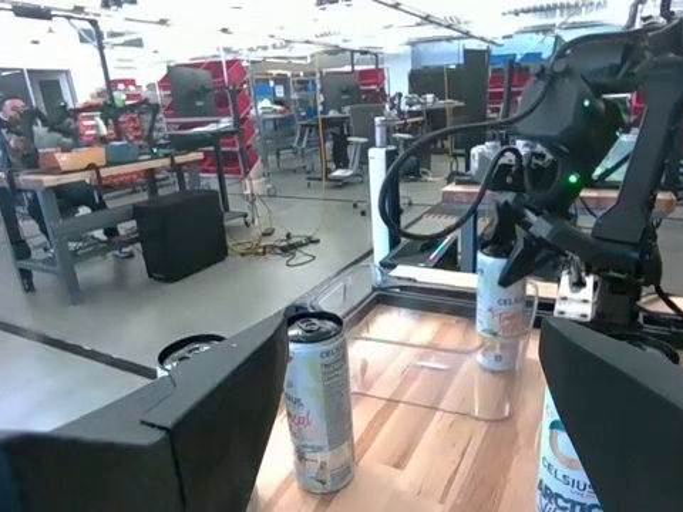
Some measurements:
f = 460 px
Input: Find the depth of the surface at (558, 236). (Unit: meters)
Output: 0.416m.
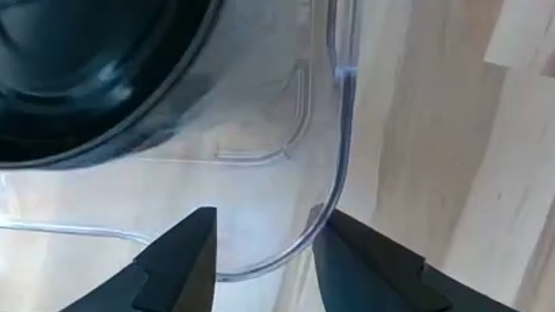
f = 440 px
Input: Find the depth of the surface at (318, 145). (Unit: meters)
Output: 0.201m.
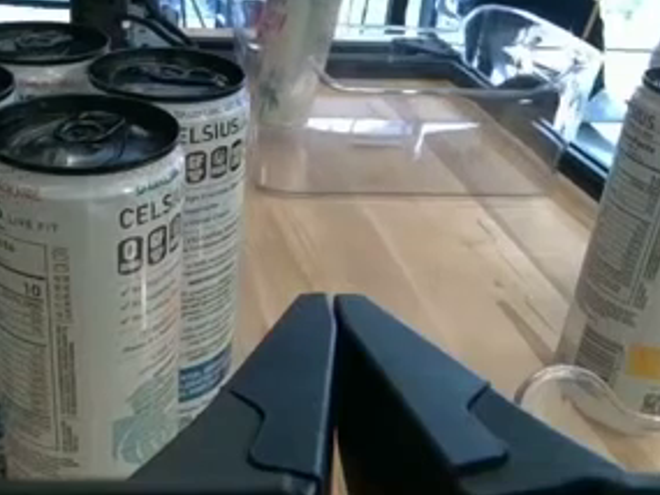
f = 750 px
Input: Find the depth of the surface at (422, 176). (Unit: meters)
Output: 0.576m.
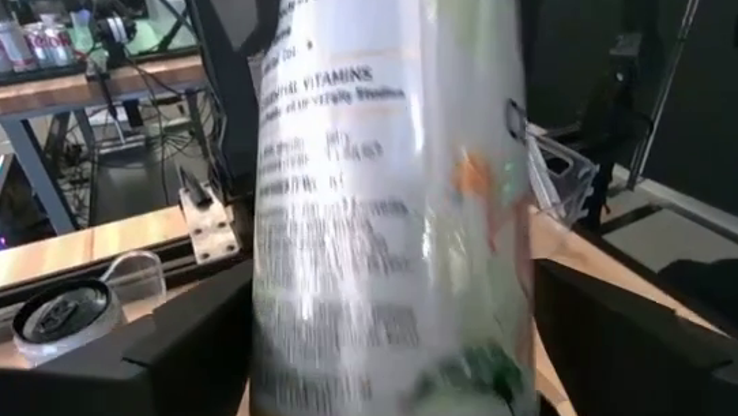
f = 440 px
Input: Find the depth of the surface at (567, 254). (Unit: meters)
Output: 0.525m.
